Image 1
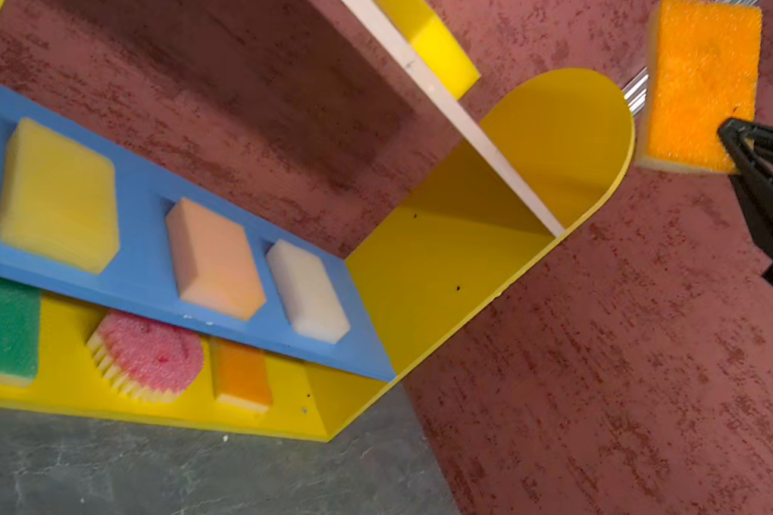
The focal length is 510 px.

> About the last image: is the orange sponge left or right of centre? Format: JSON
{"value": "right"}
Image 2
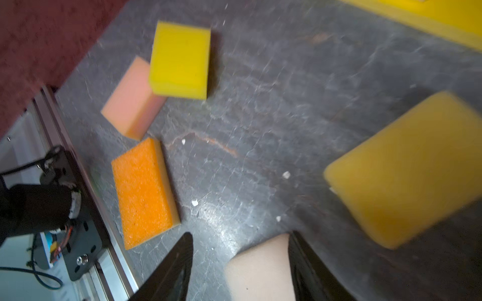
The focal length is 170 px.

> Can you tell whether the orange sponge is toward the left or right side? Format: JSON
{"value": "left"}
